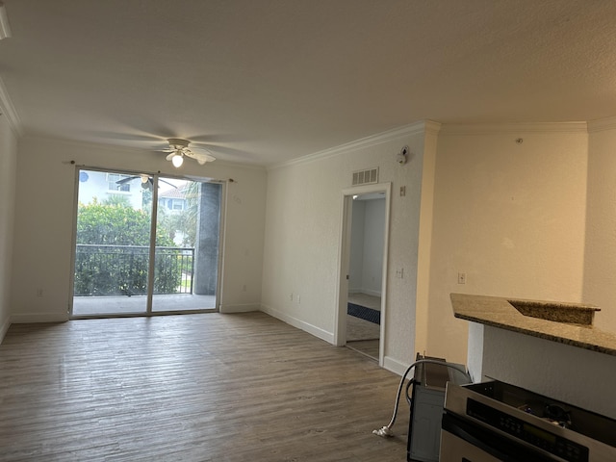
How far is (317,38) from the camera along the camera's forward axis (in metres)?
2.33

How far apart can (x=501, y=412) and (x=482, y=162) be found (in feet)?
10.0

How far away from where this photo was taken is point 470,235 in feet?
13.0

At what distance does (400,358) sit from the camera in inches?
163

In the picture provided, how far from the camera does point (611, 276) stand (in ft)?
11.5

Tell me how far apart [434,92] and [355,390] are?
272 centimetres

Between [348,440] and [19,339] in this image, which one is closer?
[348,440]

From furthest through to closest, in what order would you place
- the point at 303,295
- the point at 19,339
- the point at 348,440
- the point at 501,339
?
the point at 303,295, the point at 19,339, the point at 348,440, the point at 501,339

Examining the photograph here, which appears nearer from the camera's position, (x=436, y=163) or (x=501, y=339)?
(x=501, y=339)

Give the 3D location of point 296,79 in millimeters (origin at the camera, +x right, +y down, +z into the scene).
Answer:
(-84, -1153, 2988)

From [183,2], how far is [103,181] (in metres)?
4.78

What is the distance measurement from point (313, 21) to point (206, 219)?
202 inches

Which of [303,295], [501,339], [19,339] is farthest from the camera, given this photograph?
[303,295]

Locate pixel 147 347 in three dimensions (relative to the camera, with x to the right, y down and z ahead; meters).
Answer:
(-1.89, 1.38, 4.64)

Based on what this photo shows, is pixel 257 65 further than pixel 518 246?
No

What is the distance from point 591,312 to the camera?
8.23 ft

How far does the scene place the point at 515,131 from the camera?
3867mm

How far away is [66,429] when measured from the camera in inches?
107

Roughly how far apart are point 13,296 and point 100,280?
1085mm

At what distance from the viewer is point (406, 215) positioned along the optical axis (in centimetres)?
411

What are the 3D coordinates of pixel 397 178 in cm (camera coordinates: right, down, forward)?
(97, -57, 425)

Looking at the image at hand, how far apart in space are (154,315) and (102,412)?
3.50m

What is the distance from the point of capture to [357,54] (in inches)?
99.1
